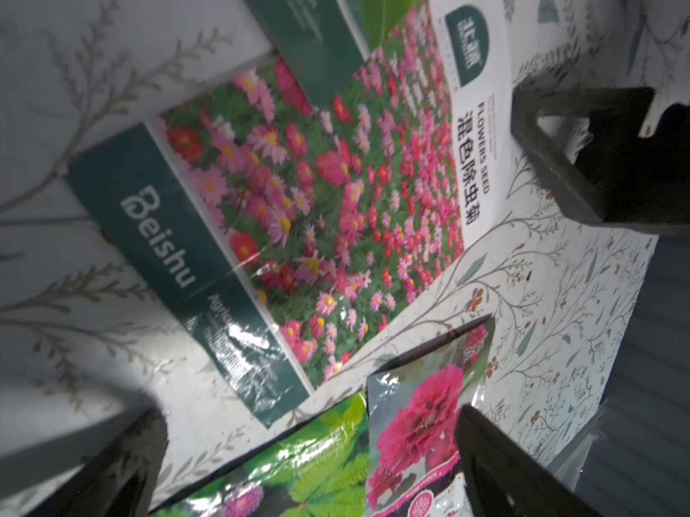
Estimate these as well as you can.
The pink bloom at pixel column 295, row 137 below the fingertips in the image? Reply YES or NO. NO
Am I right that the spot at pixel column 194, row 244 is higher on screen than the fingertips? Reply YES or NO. YES
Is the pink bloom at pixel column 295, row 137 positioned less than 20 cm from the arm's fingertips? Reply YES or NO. YES
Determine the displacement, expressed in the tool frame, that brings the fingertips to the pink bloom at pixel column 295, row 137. left: 0.3 cm, up: 7.8 cm, forward: 3.8 cm
